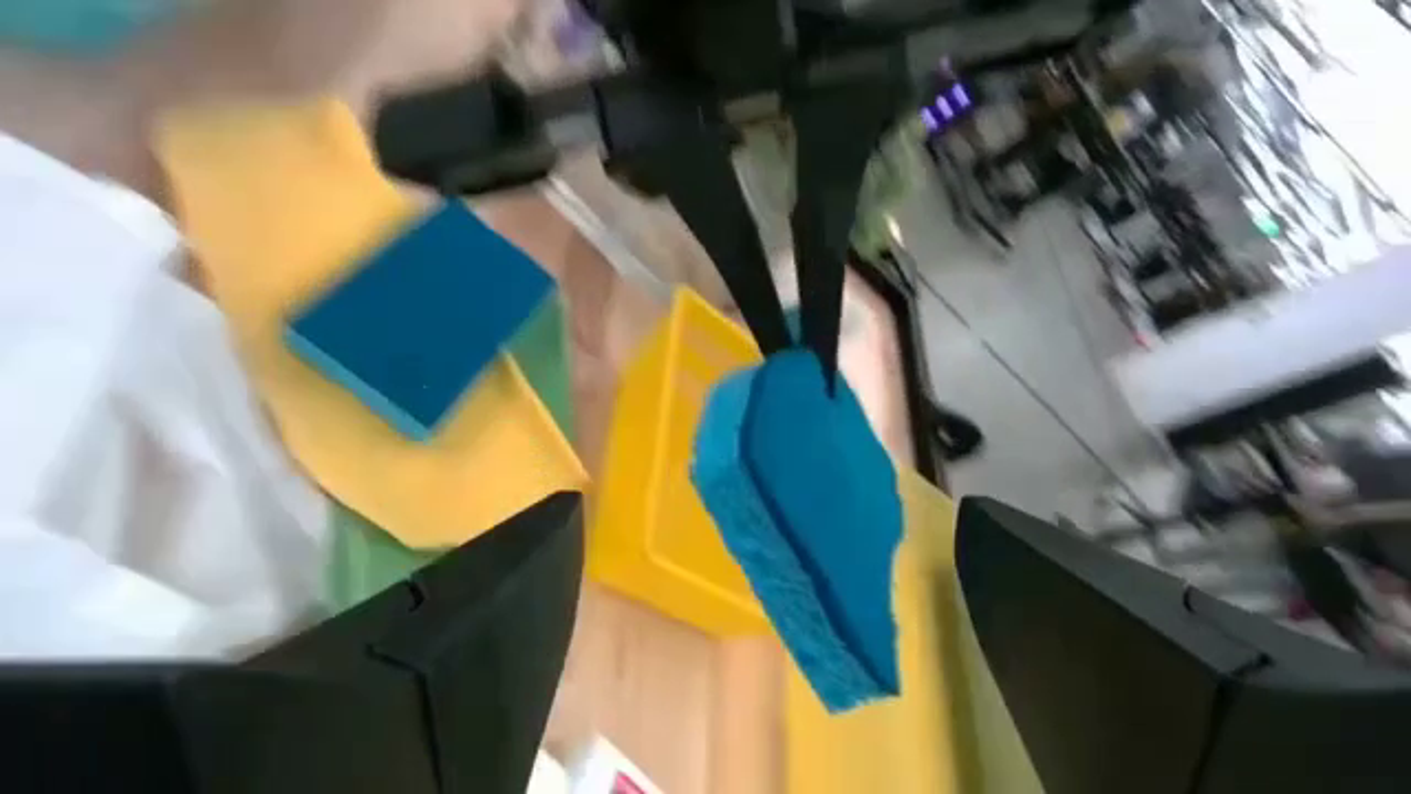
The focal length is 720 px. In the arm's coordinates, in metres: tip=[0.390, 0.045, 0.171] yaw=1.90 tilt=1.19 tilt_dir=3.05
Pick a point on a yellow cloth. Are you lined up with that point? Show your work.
Yellow cloth: at (245, 201)
Going straight down, the gripper lands at: (297, 730)
Error right in the image: about -0.080 m
Error up in the image: about 0.169 m
Image right, in the arm's axes = (cos(yaw), sin(yaw)) = (cos(1.90), sin(1.90)) = (-0.323, 0.946)
Image up, in the arm's axes = (-sin(yaw), cos(yaw)) = (-0.946, -0.323)
Move = error right * image right + error up * image up = -0.080 * (-0.323, 0.946) + 0.169 * (-0.946, -0.323) = (-0.134, -0.130) m
Target = tip + move = (0.390, 0.045) + (-0.134, -0.130) = (0.256, -0.085) m
Distance to move = sqrt((-0.134)^2 + (-0.130)^2) = 0.187 m
Lined up (within 0.02 m)? 0.187 >= 0.02, so no
